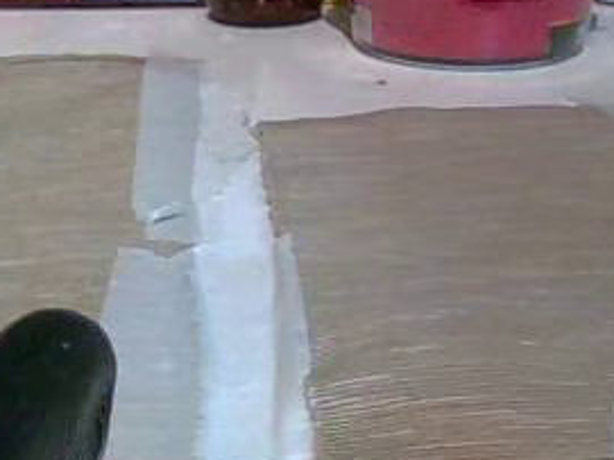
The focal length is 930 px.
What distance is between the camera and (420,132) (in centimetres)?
30.5

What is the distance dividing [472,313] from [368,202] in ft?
0.212

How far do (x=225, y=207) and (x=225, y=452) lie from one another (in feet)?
0.353

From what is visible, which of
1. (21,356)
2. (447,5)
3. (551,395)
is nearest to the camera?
(21,356)

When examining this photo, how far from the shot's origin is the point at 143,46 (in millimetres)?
428

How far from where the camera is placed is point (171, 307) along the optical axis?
201mm

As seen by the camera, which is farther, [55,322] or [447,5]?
[447,5]

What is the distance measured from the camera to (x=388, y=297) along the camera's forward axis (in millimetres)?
204

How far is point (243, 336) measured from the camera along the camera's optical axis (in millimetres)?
189

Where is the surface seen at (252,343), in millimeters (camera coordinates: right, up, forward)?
(-11, -23, 187)

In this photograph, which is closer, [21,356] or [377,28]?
[21,356]

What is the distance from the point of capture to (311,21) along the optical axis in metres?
0.464

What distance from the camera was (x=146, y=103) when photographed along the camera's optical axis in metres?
0.341

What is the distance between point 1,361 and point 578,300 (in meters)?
0.142

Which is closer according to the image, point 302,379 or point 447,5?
point 302,379

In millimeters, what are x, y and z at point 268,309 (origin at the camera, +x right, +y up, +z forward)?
(-8, -18, 201)

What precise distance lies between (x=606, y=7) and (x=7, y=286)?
0.376 meters

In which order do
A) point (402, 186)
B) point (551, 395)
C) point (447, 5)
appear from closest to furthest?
1. point (551, 395)
2. point (402, 186)
3. point (447, 5)

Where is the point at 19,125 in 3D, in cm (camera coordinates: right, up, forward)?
(-9.8, 3.5, 31.9)

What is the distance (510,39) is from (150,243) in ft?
0.665

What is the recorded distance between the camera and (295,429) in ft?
0.525

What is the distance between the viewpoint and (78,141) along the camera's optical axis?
304mm

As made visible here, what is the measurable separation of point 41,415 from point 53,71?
0.322 metres
